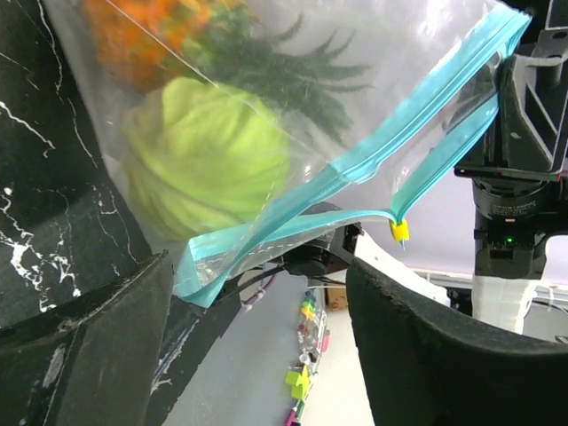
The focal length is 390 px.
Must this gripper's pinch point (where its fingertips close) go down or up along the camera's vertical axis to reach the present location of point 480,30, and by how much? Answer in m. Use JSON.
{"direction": "up", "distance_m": 0.097}

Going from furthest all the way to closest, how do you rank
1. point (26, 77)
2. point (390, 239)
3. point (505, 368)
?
point (390, 239), point (26, 77), point (505, 368)

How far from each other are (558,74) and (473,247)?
580 millimetres

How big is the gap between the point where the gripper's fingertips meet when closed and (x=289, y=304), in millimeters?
618

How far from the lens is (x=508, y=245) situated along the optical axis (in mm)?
348

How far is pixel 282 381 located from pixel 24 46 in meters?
0.67

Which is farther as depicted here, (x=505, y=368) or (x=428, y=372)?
(x=428, y=372)

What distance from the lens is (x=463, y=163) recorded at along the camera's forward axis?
0.820ft

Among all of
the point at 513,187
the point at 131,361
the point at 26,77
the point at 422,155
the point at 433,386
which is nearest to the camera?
the point at 433,386

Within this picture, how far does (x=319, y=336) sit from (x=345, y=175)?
761mm

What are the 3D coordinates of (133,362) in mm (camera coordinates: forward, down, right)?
(108, 43, -44)

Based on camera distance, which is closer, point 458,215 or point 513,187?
point 513,187

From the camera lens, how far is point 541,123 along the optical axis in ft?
0.73

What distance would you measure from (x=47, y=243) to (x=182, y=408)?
261 millimetres

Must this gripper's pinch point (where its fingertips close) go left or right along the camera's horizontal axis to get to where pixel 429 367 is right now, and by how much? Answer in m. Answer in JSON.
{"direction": "right", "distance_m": 0.039}

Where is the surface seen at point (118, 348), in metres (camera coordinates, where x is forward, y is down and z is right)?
(0.097, 0.035, -0.043)

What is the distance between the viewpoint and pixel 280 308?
0.69m

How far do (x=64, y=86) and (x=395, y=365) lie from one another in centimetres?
27.1

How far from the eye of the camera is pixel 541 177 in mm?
234

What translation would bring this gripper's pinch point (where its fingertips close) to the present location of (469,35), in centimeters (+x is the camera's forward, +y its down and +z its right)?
(1.6, -9.5, 8.8)

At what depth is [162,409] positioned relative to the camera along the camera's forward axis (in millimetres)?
377

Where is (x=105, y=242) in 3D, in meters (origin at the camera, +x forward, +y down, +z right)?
(0.298, 0.024, -0.143)

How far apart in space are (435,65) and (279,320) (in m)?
0.59

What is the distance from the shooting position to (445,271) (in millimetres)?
801

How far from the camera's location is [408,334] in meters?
0.09

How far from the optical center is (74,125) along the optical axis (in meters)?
0.27
